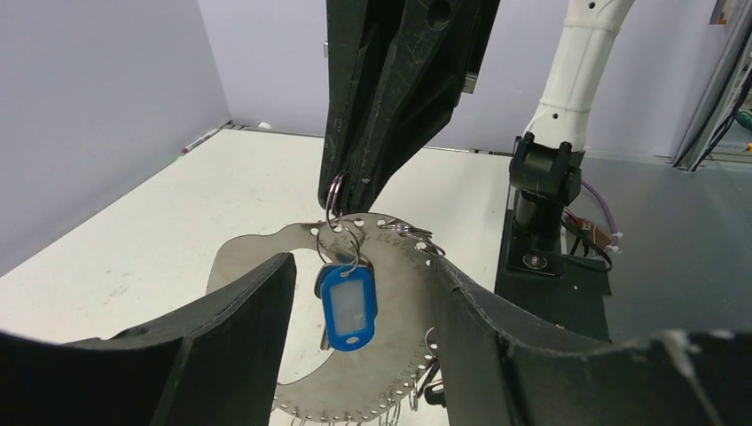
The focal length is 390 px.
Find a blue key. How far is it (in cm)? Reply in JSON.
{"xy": [349, 306], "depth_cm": 15.7}
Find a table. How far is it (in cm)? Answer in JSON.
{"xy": [133, 248], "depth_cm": 61.1}
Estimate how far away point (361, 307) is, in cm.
15.8
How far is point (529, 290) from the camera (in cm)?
48.5
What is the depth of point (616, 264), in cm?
51.5
